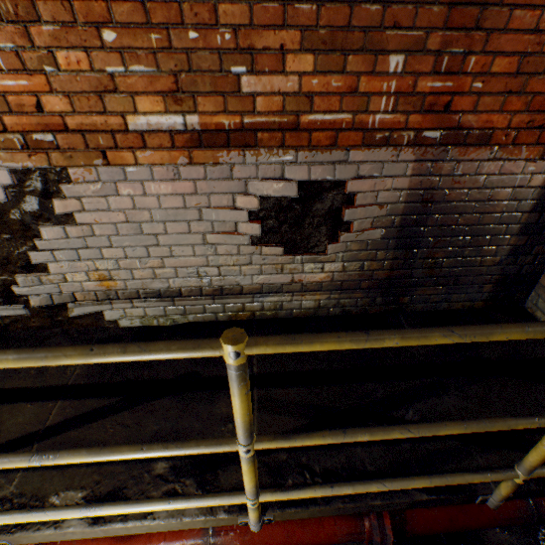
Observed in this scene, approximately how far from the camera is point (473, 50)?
5.28 feet

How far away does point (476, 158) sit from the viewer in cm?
197

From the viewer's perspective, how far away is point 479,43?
1593mm

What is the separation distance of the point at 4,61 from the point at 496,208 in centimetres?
297

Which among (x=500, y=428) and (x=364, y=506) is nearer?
(x=500, y=428)

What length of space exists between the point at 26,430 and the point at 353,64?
2.77m

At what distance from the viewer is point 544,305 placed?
254 centimetres

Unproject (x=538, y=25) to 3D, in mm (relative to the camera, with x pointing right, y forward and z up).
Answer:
(1326, 1551, 1229)

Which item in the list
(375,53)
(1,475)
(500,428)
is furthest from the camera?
(1,475)

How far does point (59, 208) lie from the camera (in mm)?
2011

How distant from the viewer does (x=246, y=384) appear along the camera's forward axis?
91 centimetres

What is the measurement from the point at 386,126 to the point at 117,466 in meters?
2.43

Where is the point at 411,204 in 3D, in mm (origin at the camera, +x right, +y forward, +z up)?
(952, 2139, 459)

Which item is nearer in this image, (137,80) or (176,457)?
(137,80)

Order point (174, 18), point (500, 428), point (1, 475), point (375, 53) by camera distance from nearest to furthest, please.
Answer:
point (500, 428), point (174, 18), point (375, 53), point (1, 475)

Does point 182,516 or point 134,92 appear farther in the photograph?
point 134,92

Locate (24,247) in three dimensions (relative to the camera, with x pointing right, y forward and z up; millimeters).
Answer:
(-1656, 2200, 164)

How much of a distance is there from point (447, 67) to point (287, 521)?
2721mm

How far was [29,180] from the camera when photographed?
194 cm

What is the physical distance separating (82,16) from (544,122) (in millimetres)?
2516

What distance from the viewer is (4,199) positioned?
6.41 ft

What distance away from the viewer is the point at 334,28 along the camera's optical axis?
5.04ft

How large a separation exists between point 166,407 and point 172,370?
0.94 ft
